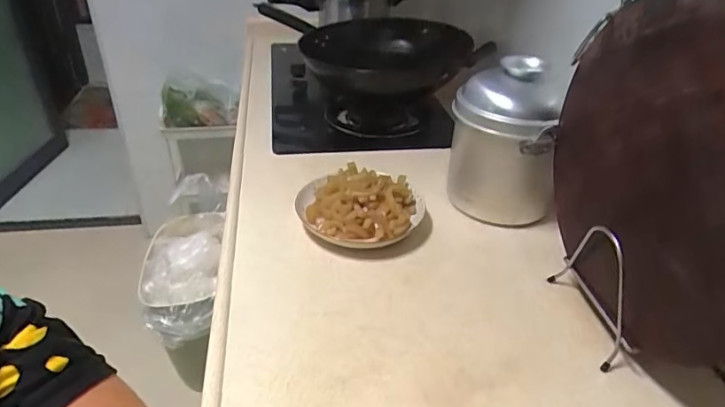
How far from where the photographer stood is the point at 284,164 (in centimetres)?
107.7

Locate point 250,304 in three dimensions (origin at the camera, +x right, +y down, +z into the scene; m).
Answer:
(-0.150, 0.136, 0.676)

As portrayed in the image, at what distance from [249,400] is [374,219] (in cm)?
33.7

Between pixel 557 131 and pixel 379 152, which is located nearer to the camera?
pixel 557 131

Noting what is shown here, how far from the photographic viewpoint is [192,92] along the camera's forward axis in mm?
1919

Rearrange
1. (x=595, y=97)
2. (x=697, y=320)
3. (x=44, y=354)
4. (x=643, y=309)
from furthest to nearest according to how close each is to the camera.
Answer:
(x=595, y=97) > (x=643, y=309) > (x=697, y=320) > (x=44, y=354)

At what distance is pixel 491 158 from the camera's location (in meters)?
0.79

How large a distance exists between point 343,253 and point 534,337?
0.943 ft

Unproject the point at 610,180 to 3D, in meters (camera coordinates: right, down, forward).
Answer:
(0.302, -0.028, 0.618)

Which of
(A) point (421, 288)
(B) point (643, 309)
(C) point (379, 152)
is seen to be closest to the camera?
(B) point (643, 309)

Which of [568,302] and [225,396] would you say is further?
[568,302]

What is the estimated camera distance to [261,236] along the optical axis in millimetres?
796

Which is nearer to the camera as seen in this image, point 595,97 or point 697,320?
point 697,320

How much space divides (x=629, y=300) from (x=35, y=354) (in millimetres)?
583

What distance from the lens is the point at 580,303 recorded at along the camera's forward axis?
27.09 inches

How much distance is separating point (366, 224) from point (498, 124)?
0.830 ft

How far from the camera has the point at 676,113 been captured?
492 mm

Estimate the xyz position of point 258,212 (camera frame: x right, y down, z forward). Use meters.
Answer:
(-0.178, 0.016, 0.864)

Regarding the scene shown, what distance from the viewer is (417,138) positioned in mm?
1132

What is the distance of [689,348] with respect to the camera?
1.736 ft

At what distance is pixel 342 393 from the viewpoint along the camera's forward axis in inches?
21.99

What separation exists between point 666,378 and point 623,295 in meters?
0.10

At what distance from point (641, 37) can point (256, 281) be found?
563mm
